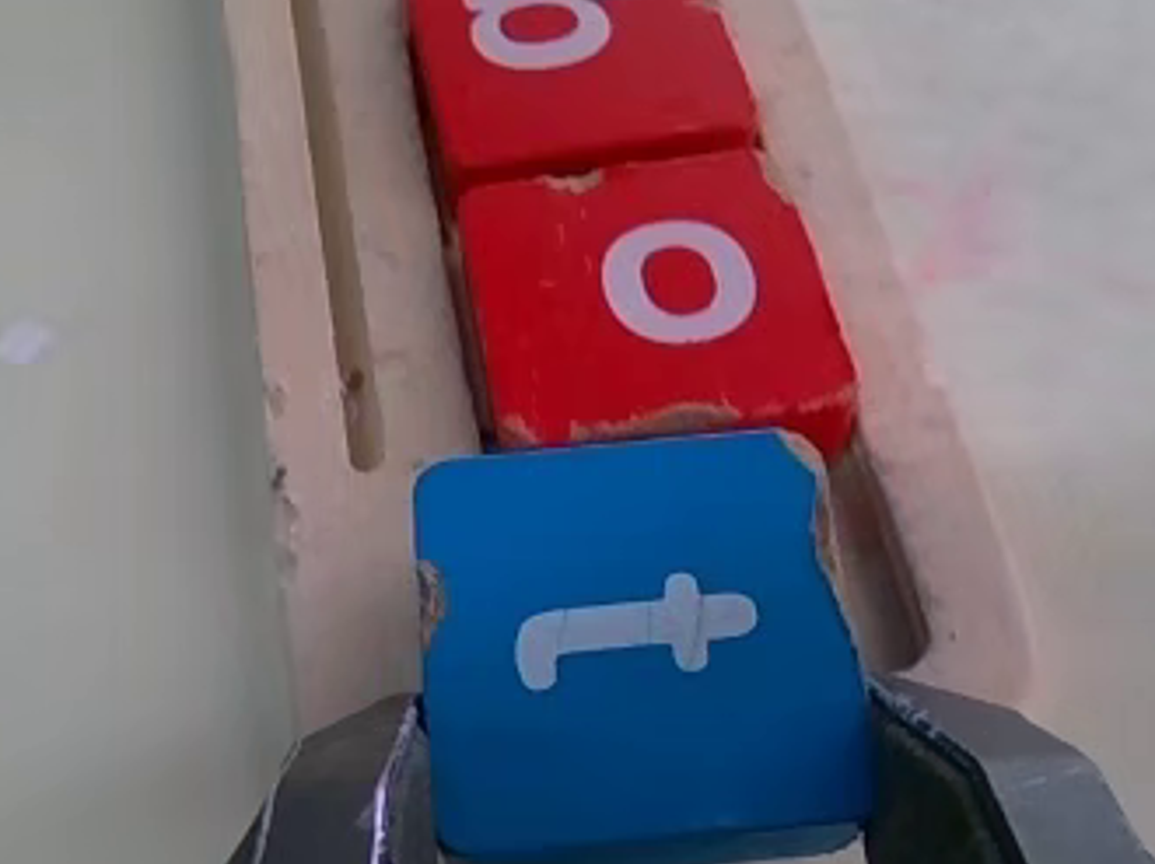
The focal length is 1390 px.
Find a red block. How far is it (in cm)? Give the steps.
Position in the image: (568, 50)
Opposite edges: (421, 79), (721, 28)
Apparent size = √((721 − 421)² + (79 − 28)²) = 304 px
Physical size ≈ 3.1 cm
Distance = focal length × physical size / apparent size = 1390 × 3.1 / 304 = 14.2 cm
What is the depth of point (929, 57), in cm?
15.5
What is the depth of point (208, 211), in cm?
14.4
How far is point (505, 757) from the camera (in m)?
0.093
